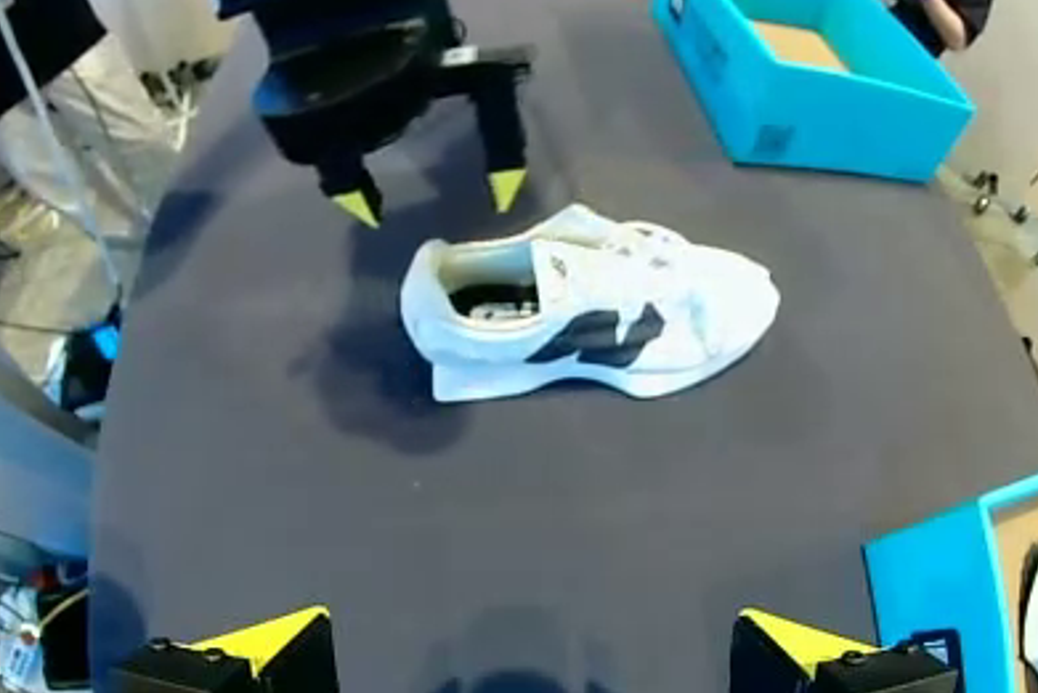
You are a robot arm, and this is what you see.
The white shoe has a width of 128 mm.
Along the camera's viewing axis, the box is 255 mm out.
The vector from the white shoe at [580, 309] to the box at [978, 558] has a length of 303 mm.
